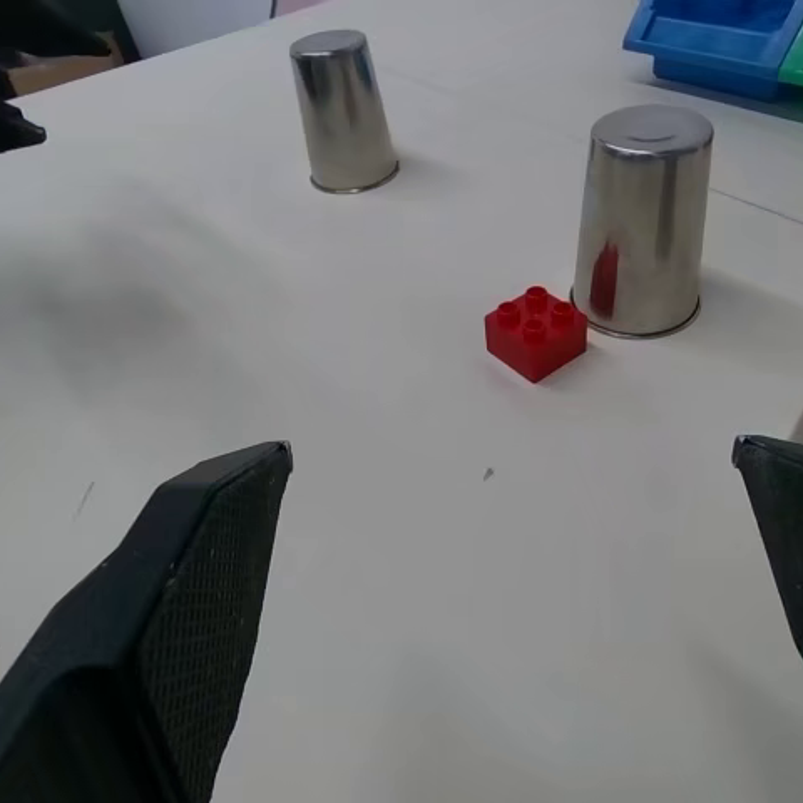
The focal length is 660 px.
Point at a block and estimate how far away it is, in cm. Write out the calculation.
Location: (536, 332)
Opposite edges: (497, 358), (575, 306)
Span in the image = √((575 − 497)² + (358 − 306)²) = 94 px
Physical span ≈ 4.0 cm
Depth = focal length × physical span ÷ span in the image = 660 × 4.0 ÷ 94 = 28.1 cm
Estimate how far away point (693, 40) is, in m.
0.456
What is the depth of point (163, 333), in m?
0.336
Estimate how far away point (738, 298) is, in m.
0.306
